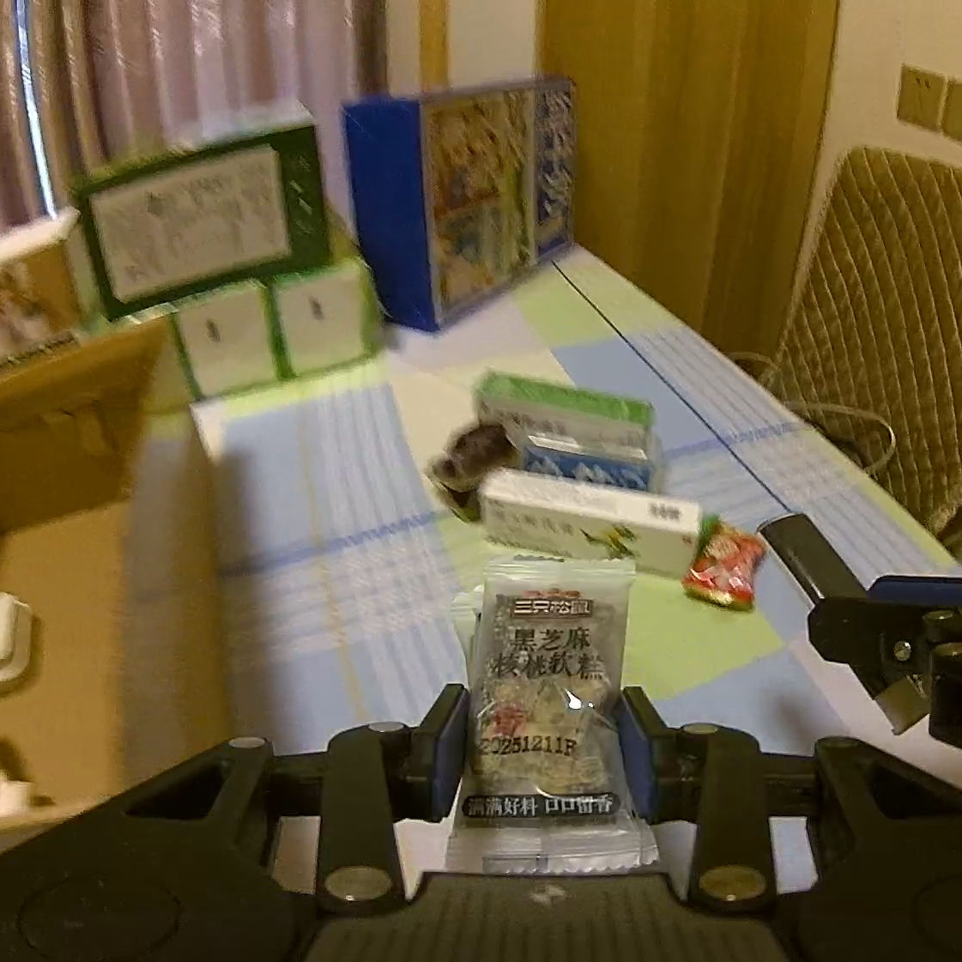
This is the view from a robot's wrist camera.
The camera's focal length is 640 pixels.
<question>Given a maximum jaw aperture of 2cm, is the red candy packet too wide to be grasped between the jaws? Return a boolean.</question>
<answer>true</answer>
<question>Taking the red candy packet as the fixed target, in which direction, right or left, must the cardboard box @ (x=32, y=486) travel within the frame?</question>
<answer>right</answer>
